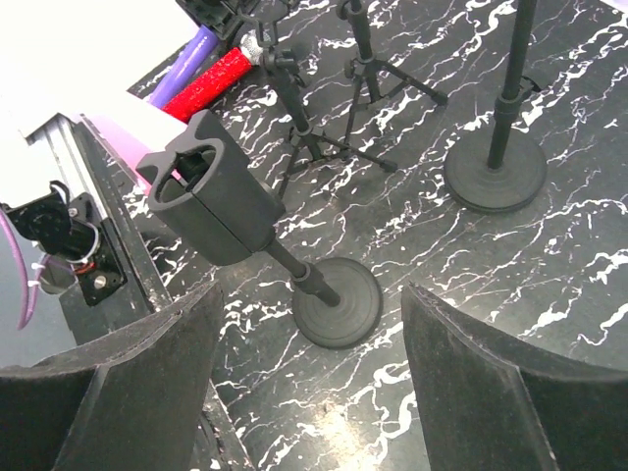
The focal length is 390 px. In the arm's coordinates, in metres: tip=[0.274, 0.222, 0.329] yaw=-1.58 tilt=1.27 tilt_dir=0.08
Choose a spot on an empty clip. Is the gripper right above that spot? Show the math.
Empty clip: pixel (211, 201)
Going straight down, the gripper lands at: (389, 360)
Error right in the image ~ -0.035 m
Error up in the image ~ 0.033 m
Image right, in the arm's axes = (cos(yaw), sin(yaw)) = (cos(-1.58), sin(-1.58)) = (-0.009, -1.000)
Image up, in the arm's axes = (-sin(yaw), cos(yaw)) = (1.000, -0.009)
Move = error right * image right + error up * image up = -0.035 * (-0.009, -1.000) + 0.033 * (1.000, -0.009) = (0.033, 0.035) m
Goal = tip + move = (0.274, 0.222) + (0.033, 0.035) = (0.307, 0.257) m
Distance to move = sqrt(0.033**2 + 0.035**2) = 0.048 m
Lined up (within 0.02 m)? 0.048 >= 0.02, so no
